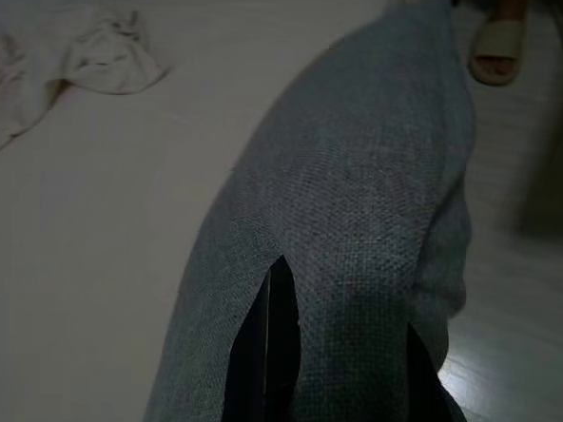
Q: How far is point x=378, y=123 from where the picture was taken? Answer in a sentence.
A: The camera is 11.9 cm from point x=378, y=123.
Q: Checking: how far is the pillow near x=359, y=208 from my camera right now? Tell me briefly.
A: 8.8 cm or so.
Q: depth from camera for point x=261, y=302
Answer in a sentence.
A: It's roughly 8.0 cm from the lens.
